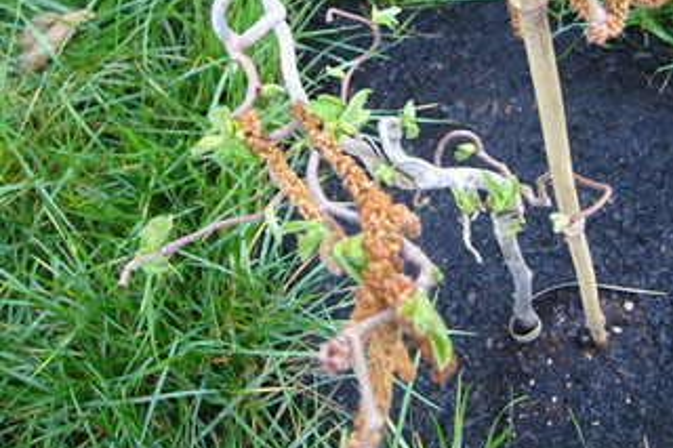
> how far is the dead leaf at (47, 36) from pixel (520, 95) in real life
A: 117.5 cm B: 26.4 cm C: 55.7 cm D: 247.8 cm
B: 26.4 cm
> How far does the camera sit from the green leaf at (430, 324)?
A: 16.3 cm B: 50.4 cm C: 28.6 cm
B: 50.4 cm
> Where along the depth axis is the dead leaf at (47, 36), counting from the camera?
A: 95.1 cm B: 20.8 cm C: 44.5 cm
A: 95.1 cm
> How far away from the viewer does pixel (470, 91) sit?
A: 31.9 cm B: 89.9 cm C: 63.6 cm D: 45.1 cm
B: 89.9 cm
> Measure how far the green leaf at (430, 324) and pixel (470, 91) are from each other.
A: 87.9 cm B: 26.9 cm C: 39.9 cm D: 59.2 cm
C: 39.9 cm
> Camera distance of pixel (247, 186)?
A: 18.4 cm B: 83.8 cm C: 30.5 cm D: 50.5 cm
B: 83.8 cm
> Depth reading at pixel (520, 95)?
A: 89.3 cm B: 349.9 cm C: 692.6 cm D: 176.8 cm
A: 89.3 cm
